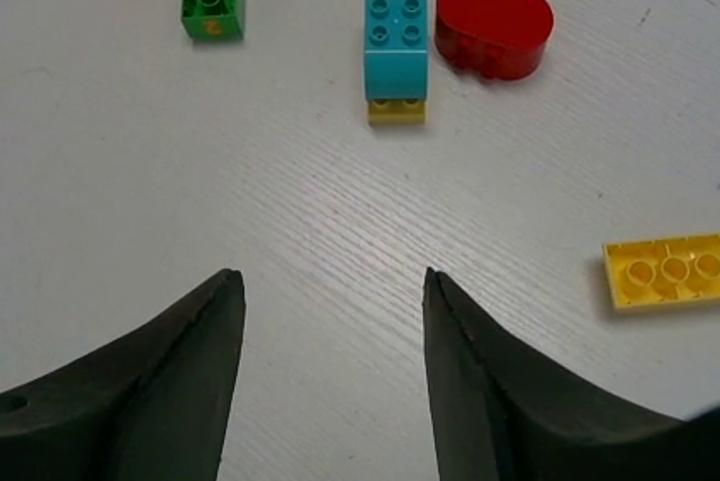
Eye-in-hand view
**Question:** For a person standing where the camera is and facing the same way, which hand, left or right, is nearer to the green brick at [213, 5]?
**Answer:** Left.

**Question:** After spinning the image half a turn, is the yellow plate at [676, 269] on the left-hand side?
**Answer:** Yes.

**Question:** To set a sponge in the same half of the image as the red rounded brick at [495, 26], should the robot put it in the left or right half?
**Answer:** Right.

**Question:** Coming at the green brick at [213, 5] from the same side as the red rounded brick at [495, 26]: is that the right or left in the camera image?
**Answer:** Right.

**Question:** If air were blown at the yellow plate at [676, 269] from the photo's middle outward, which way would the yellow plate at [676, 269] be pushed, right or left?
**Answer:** Right.

